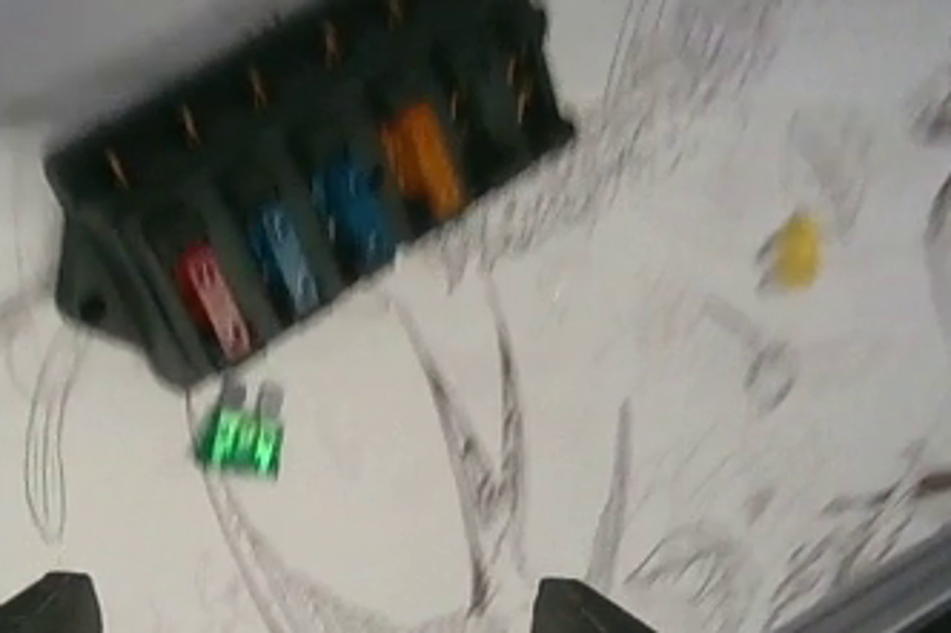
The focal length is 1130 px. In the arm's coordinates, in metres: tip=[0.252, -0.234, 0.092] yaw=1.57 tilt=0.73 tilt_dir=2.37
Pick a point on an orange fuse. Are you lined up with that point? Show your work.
Orange fuse: at (422, 164)
Where the gripper would land, going straight down: (56, 415)
Gap right in the image: about 0.058 m
Gap up in the image: about 0.048 m
Image right, in the arm's axes = (cos(yaw), sin(yaw)) = (cos(1.57), sin(1.57)) = (0.001, 1.000)
Image up, in the arm's axes = (-sin(yaw), cos(yaw)) = (-1.000, 0.001)
Move = gap right * image right + gap up * image up = 0.058 * (0.001, 1.000) + 0.048 * (-1.000, 0.001) = (-0.048, 0.058) m
Goal = tip + move = (0.252, -0.234) + (-0.048, 0.058) = (0.204, -0.176) m
Length of the move = sqrt((-0.048)^2 + 0.058^2) = 0.075 m
Lined up (within 0.02 m)? 0.075 >= 0.02, so no
